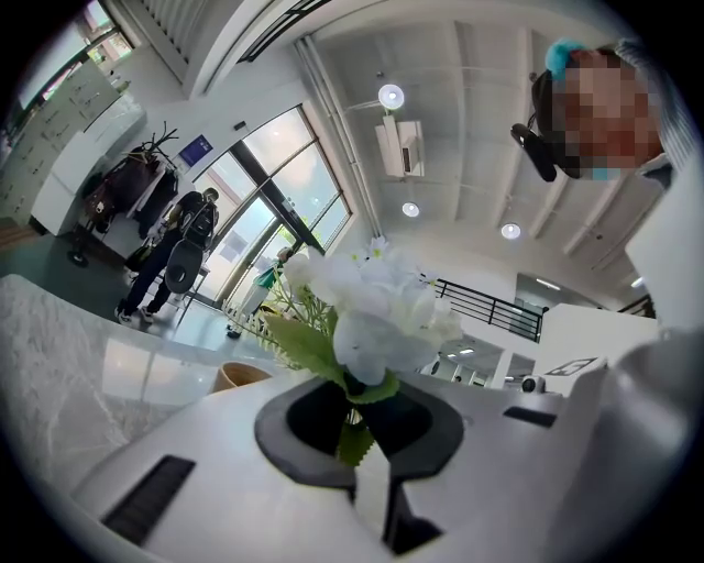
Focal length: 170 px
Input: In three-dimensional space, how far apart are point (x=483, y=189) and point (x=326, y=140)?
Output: 456.6 cm
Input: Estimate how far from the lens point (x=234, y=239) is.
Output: 270.7 cm
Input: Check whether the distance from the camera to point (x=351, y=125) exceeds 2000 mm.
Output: Yes
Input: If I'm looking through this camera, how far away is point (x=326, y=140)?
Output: 323.4 cm
